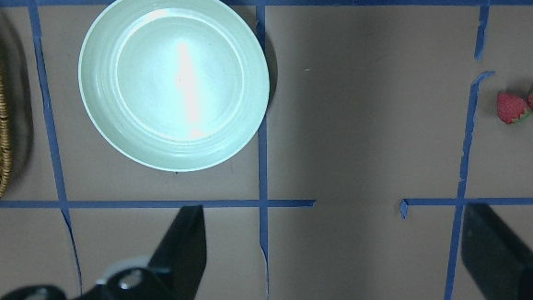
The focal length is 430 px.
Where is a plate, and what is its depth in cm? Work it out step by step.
Pixel: (175, 86)
Opposite edges: (78, 78), (268, 78)
Size in pixels = 268 − 78 = 190 px
Physical size ≈ 19.6 cm
Depth = focal length × physical size / size in pixels = 430 × 19.6 / 190 = 44.4 cm
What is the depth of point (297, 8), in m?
0.455
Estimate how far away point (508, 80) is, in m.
0.483
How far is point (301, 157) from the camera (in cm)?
50.2
